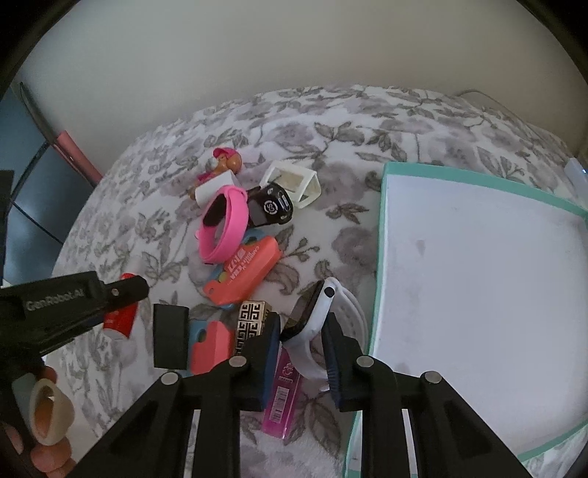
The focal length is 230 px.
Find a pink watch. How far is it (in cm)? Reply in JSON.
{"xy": [227, 204], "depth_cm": 15.6}
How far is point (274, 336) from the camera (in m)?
0.100
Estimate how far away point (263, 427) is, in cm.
12.3
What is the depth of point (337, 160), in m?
0.212
